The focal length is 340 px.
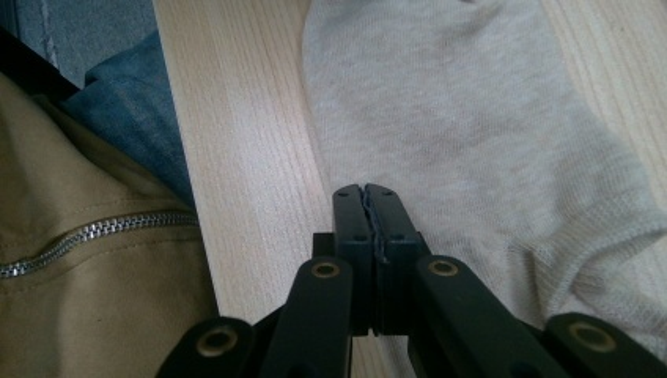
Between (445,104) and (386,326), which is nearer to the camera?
(386,326)

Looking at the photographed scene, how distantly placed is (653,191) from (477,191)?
50mm

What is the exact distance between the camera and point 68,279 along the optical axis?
0.15 m

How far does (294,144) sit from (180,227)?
0.310 ft

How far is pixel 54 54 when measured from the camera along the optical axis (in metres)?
0.97

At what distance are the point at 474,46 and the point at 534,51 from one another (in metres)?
0.02

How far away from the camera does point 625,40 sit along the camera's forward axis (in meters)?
0.11

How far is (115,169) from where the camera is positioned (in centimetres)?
19.0

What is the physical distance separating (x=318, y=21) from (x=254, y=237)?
0.08 metres

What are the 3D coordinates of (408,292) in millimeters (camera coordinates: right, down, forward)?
(14, 20, 65)

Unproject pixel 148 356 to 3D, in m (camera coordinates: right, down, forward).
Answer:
(-0.077, 0.070, 0.142)

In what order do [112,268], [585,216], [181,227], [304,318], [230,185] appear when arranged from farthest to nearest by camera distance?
[181,227] → [112,268] → [230,185] → [585,216] → [304,318]

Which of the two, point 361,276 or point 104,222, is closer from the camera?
point 361,276

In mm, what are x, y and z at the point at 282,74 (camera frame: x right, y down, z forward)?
(-19, -43, 128)

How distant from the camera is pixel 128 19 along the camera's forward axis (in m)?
0.94

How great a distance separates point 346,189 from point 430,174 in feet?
0.12

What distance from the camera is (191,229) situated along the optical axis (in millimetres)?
184

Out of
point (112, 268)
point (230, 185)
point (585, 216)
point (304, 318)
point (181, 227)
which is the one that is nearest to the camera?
point (304, 318)

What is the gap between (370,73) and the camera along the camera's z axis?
4.82 inches

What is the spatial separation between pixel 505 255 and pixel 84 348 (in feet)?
0.54

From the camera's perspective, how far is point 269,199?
122 millimetres

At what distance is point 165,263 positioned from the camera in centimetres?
16.5

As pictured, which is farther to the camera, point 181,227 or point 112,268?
point 181,227
